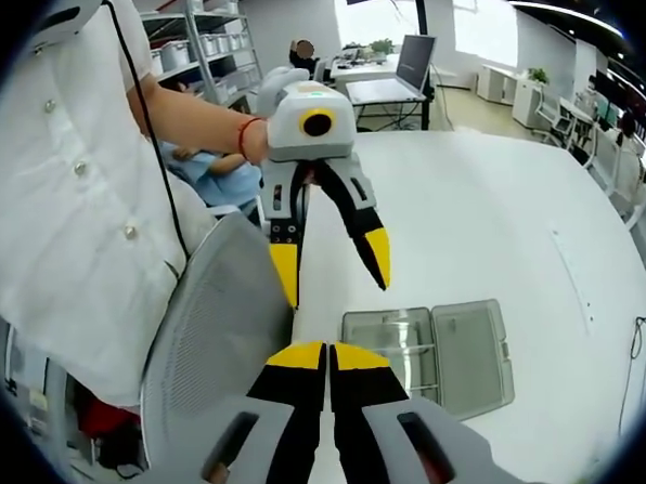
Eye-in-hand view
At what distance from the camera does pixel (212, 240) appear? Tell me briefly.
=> Roughly 277 millimeters.
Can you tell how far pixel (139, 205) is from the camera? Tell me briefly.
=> Close to 172 millimeters.
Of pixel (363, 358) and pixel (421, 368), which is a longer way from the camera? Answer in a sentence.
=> Pixel (421, 368) is farther.
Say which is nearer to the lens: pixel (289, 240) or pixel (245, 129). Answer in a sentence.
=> The closer one is pixel (289, 240).
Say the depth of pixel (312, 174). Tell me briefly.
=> Roughly 224 millimeters.
